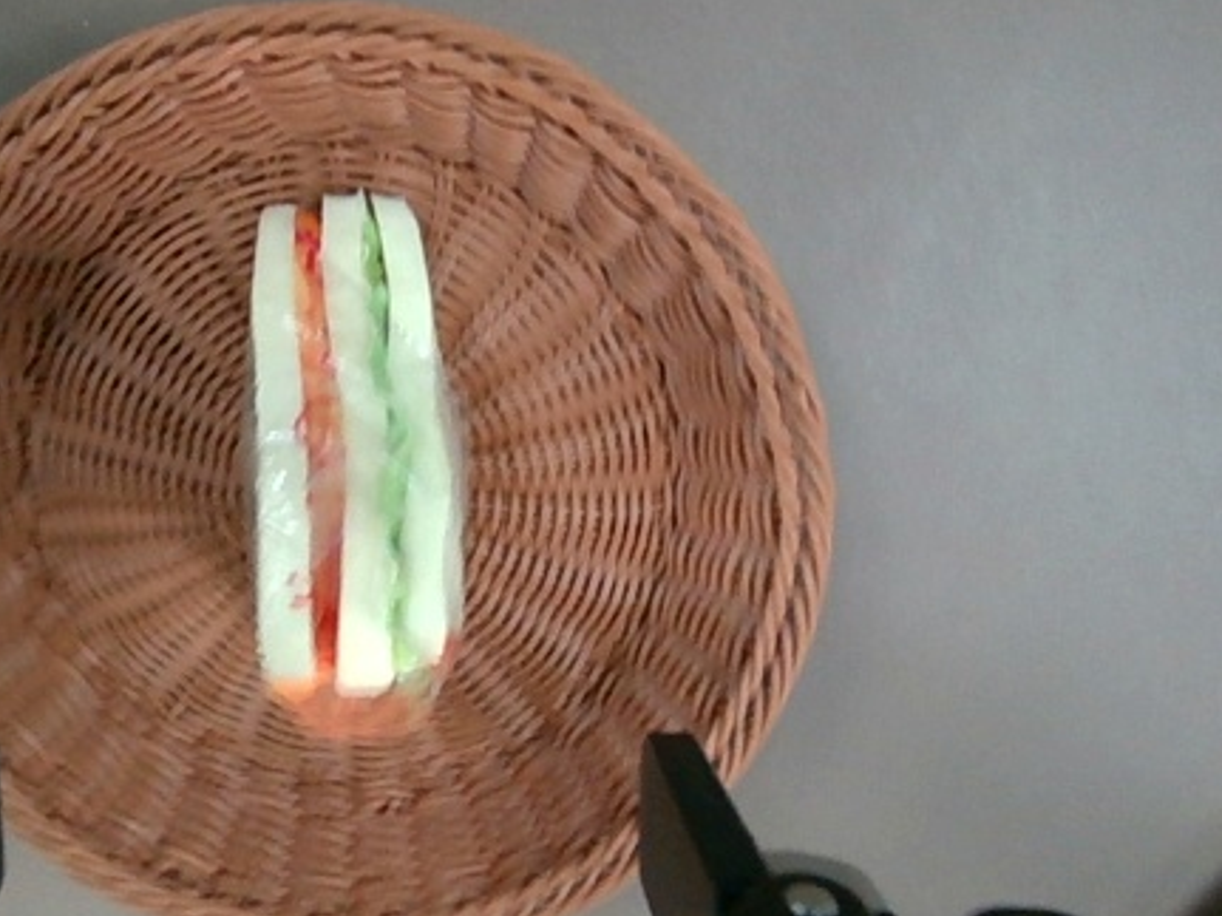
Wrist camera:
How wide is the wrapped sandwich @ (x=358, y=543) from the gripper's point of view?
Maybe 5.1 cm.
